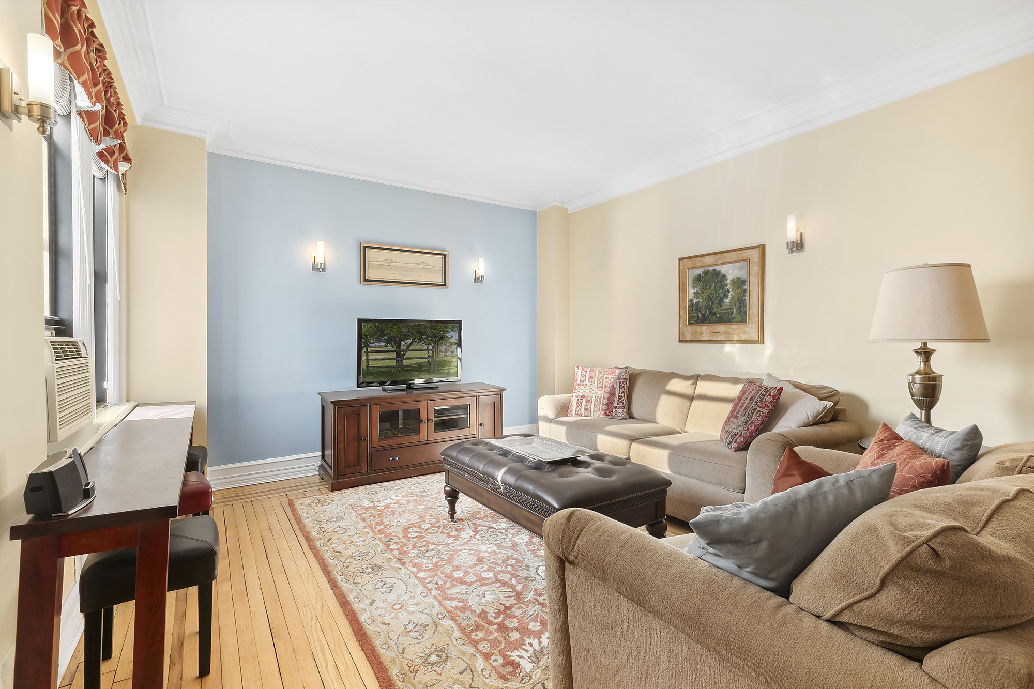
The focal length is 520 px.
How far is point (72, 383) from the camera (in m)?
1.831
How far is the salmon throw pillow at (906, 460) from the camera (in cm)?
137.4
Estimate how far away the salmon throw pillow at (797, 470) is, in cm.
146.6
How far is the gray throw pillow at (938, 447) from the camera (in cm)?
157.1
